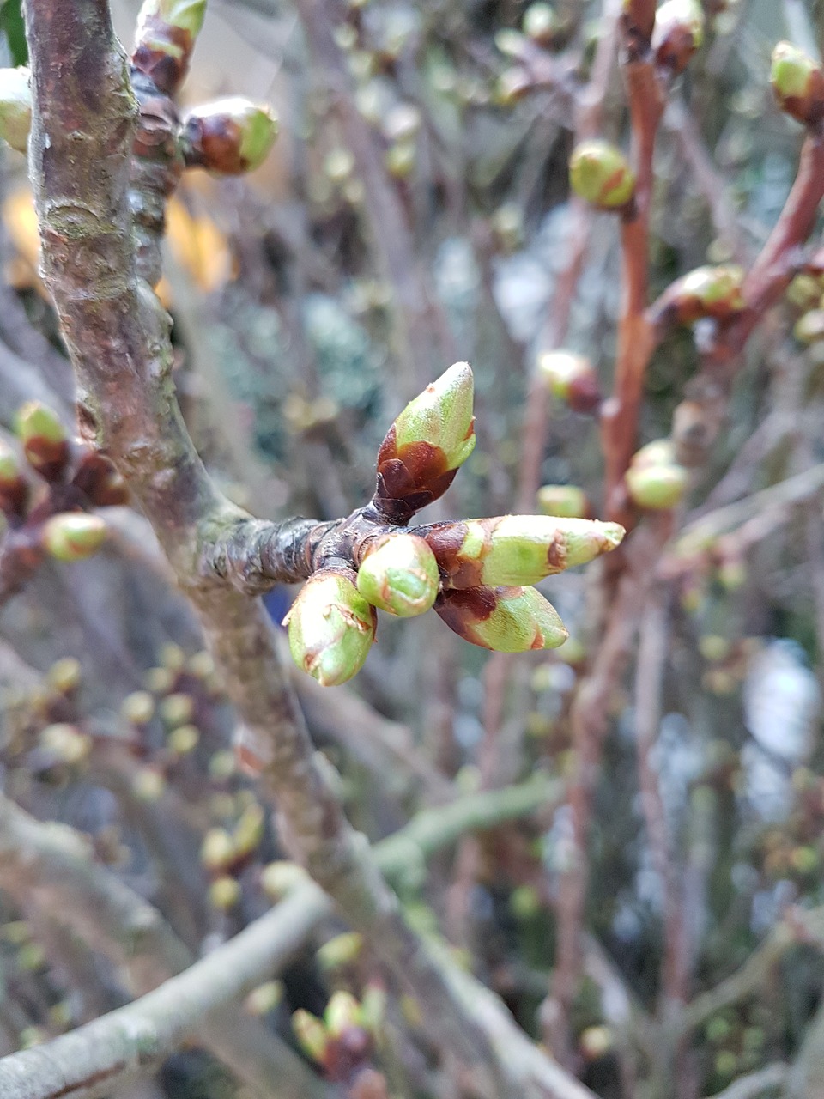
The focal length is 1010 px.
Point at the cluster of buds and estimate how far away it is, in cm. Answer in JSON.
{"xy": [434, 554], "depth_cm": 5.9}
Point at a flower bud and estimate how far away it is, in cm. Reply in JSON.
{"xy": [517, 549], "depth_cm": 5.5}
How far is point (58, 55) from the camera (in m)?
0.06
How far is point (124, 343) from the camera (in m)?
0.06
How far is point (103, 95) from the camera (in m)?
0.06
